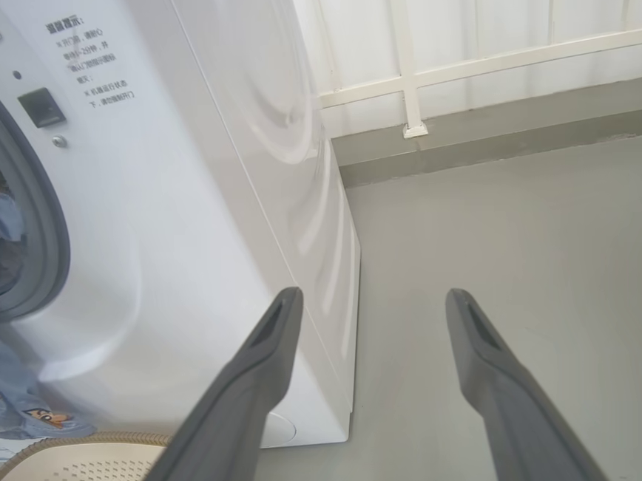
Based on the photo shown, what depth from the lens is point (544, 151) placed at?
38.36 inches

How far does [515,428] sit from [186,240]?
26.6cm

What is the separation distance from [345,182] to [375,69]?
13.55 inches

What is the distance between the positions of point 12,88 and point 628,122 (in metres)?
1.226

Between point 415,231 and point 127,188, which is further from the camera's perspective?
point 415,231

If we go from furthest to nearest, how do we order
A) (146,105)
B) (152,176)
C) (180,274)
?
(180,274), (152,176), (146,105)

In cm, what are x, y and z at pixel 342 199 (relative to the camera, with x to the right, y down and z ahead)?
(4.1, -7.8, 71.3)

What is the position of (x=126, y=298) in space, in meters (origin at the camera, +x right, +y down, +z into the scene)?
(-0.176, 0.054, 0.348)

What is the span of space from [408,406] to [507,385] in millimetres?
485

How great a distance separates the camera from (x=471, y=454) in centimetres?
41.8

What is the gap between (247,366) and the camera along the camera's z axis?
7.9 cm

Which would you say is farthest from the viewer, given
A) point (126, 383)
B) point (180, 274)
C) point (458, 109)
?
point (458, 109)

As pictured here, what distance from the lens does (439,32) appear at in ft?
3.402

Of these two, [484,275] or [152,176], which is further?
[484,275]

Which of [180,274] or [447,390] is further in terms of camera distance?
[447,390]

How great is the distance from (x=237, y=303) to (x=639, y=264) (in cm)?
67.5

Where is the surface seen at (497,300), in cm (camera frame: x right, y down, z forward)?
(31.0, 10.5, 60.5)

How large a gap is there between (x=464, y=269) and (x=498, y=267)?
0.063 meters

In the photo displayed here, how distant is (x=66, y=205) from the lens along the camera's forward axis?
1.015 feet

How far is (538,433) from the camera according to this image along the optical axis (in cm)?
5.9

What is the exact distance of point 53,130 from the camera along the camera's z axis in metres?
0.272

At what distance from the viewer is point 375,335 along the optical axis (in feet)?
2.046

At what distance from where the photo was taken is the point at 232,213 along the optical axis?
0.277m
